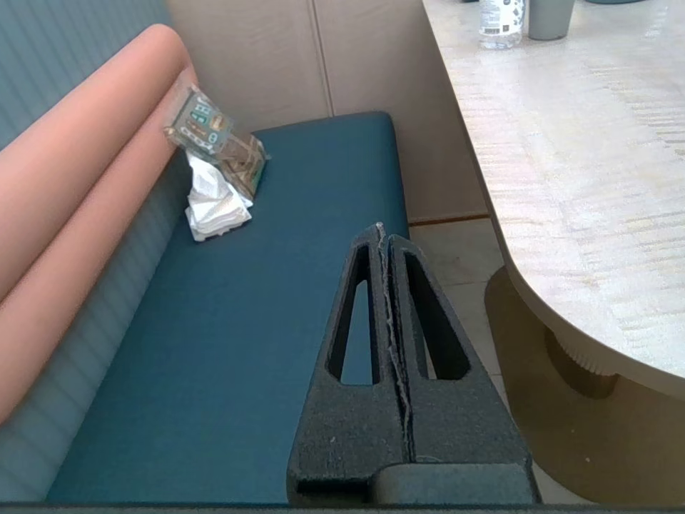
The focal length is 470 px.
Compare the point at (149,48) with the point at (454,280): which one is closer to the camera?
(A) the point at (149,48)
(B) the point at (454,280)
(A)
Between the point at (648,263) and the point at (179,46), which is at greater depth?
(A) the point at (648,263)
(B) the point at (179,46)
(B)
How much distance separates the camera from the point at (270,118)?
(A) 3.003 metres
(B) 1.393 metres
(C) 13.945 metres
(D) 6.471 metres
(B)
